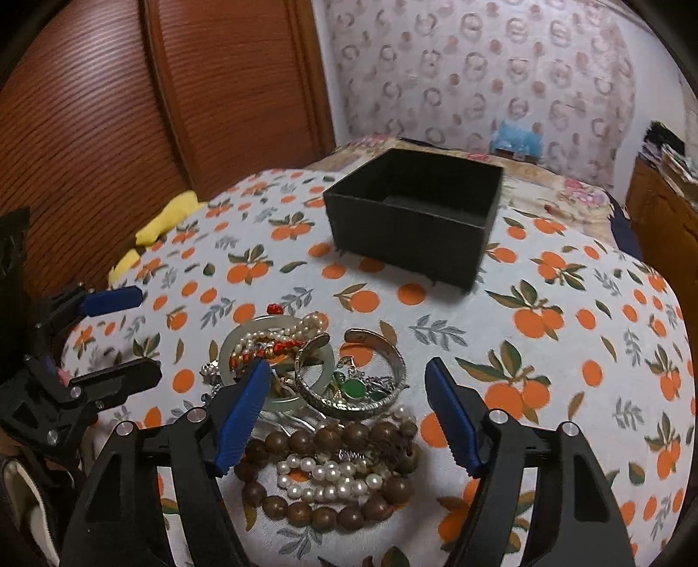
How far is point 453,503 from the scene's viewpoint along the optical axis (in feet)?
0.317

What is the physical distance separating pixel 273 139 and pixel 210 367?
112.3 cm

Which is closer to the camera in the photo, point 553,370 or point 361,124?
point 553,370

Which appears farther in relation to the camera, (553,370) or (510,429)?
(553,370)

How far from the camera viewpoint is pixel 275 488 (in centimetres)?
11.4

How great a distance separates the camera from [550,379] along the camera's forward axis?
12.9cm

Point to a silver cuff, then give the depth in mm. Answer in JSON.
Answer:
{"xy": [388, 358], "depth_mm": 163}

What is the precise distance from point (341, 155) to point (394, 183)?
1.028 metres

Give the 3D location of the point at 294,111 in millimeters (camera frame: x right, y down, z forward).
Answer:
(-248, -856, 1030)

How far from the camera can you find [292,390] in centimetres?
15.1

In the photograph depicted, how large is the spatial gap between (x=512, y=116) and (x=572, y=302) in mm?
1952

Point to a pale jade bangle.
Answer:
(244, 345)

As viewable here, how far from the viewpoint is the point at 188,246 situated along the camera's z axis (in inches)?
11.93

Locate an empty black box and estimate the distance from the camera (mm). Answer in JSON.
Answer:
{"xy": [419, 214], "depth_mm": 167}

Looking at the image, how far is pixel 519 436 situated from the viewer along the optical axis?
5.9 centimetres

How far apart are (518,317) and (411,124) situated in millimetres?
2115

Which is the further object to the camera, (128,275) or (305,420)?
(128,275)

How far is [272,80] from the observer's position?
849 millimetres

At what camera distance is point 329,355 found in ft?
0.541

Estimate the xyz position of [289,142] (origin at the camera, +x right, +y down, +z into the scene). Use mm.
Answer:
(-271, -701, 1083)

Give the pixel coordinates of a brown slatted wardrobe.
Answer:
[131, 109]
